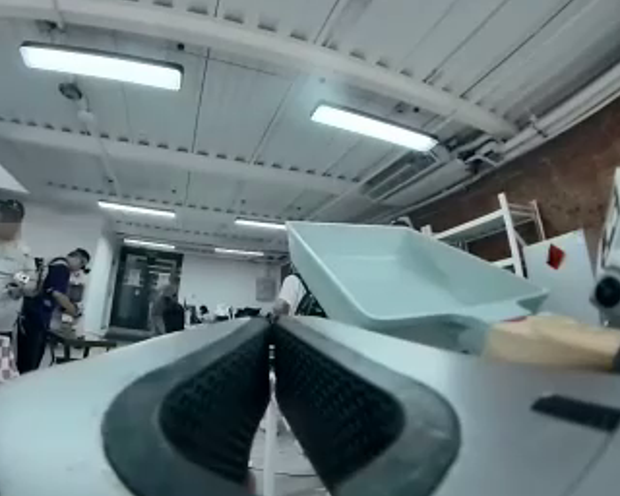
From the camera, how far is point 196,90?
2.18 metres
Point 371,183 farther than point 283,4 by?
2.57 metres
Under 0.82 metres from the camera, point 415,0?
nope
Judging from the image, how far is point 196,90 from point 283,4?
1.16 metres
